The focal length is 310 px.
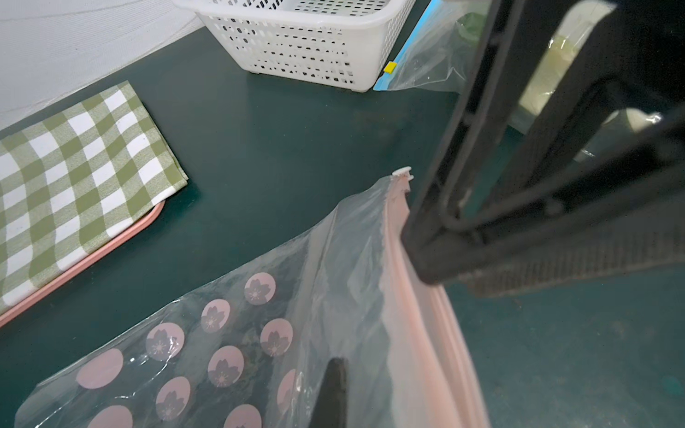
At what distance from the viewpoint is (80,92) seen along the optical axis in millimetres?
441

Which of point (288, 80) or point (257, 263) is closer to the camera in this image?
point (257, 263)

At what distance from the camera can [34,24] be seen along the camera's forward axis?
38.1cm

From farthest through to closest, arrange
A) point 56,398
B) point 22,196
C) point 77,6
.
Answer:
point 77,6
point 22,196
point 56,398

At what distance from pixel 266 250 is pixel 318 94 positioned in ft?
0.642

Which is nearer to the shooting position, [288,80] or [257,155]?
[257,155]

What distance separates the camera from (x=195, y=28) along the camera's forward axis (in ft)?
1.629

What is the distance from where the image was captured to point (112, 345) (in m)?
0.252

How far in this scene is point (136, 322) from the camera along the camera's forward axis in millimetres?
260

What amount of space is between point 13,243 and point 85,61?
0.266 m

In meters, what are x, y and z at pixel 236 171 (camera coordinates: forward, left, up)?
(0.329, 0.112, 0.043)

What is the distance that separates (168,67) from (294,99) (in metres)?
0.216

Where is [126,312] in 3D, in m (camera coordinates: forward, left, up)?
(0.266, 0.183, -0.078)

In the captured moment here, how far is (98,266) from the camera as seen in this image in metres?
0.293

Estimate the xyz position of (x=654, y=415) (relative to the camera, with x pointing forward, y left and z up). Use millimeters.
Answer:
(190, -190, -115)

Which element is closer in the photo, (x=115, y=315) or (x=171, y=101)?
(x=115, y=315)

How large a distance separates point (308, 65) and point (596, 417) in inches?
14.67

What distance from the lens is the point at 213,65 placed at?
0.431m

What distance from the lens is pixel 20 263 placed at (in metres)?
0.292

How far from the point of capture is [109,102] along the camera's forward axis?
392mm

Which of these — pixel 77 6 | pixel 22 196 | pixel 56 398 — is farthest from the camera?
pixel 77 6

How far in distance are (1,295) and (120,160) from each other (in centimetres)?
15.1

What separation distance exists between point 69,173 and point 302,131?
0.264m
